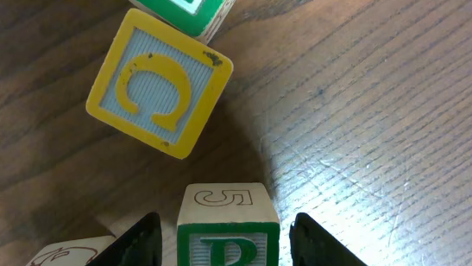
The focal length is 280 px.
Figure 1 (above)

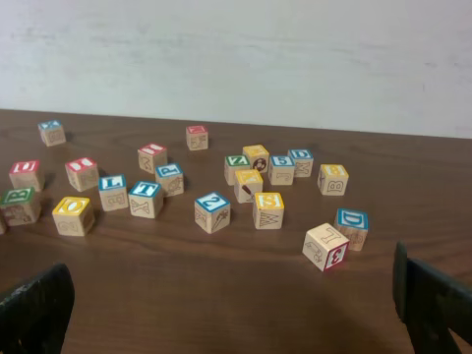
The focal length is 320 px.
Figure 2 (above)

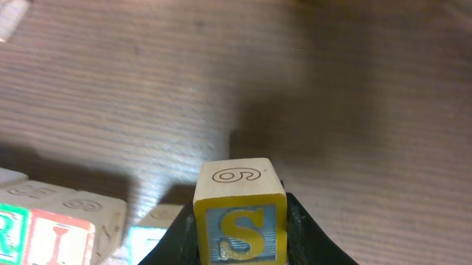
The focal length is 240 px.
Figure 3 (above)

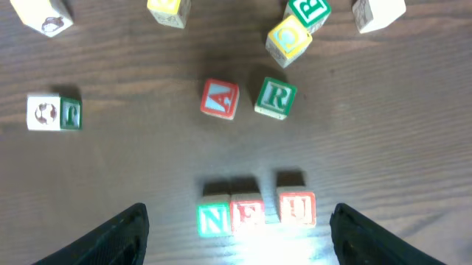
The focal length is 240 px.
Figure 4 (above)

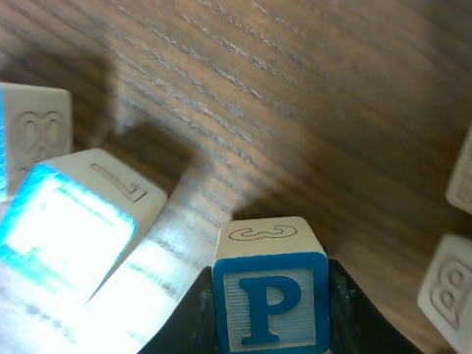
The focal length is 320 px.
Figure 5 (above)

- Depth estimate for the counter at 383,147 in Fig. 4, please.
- about 239 mm
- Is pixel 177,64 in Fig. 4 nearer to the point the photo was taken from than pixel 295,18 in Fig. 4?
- no
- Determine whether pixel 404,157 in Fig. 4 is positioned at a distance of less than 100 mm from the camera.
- no
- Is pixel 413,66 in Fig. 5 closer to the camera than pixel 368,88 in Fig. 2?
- yes
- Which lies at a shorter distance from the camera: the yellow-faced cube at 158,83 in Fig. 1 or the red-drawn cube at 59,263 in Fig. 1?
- the yellow-faced cube
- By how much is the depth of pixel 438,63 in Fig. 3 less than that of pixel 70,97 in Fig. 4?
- 123 mm
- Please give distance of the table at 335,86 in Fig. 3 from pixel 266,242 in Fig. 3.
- about 90 mm
